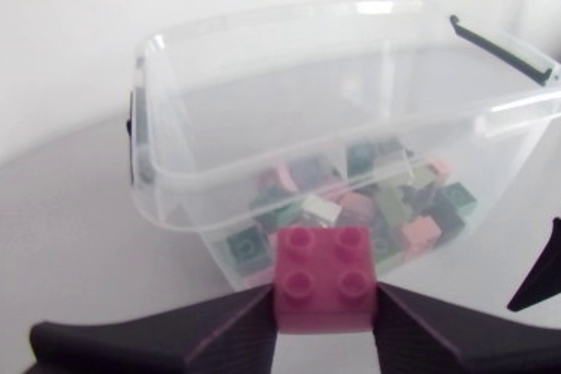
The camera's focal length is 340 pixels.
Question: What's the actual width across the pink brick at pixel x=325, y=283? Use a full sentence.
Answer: From the image, the width of the pink brick at pixel x=325, y=283 is estimated at 0.030 m.

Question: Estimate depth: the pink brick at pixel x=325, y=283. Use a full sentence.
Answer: The scene depth at the pink brick at pixel x=325, y=283 is 0.101 m.

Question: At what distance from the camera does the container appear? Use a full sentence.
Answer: By my estimate, the container is 0.331 m from the camera.

